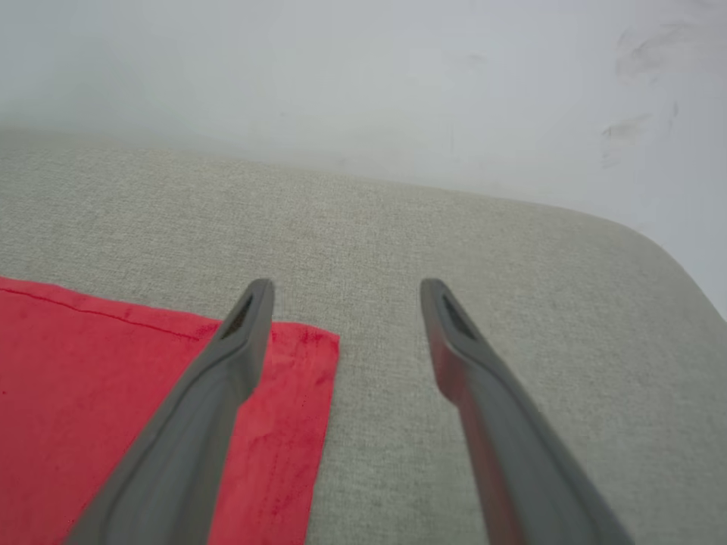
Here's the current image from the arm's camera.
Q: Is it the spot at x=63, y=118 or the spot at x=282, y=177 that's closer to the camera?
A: I'd say the spot at x=282, y=177.
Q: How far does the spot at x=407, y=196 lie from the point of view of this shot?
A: It's 331 millimeters away.
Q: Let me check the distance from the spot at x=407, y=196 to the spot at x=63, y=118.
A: That's roughly 540 millimeters.
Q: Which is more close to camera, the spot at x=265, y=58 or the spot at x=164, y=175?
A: The spot at x=164, y=175, it seems.
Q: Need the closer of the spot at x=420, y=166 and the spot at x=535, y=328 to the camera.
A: Going with the spot at x=535, y=328.
